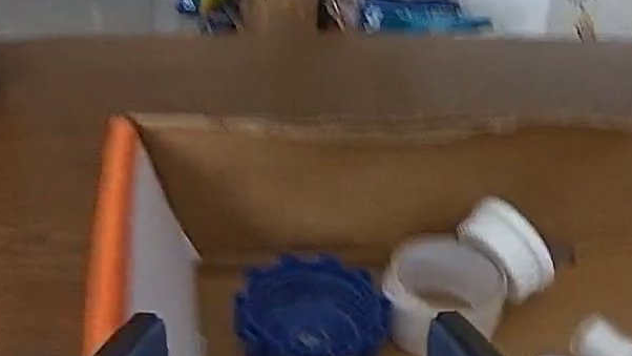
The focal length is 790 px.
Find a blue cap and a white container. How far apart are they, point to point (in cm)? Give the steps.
Blue cap: pixel (306, 318), depth ≈ 26.2 cm
White container: pixel (435, 276), depth ≈ 28.5 cm
Difference in the image plane ≈ 4.9 cm
Depth difference = 28.5 - 26.2 = 2.3 cm
Total distance = √(difference in the image plane² + depth difference²) = √(4.9² + 2.3²) = 5.4 cm
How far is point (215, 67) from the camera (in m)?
0.466
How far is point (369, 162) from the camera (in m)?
0.292
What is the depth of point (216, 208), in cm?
29.3
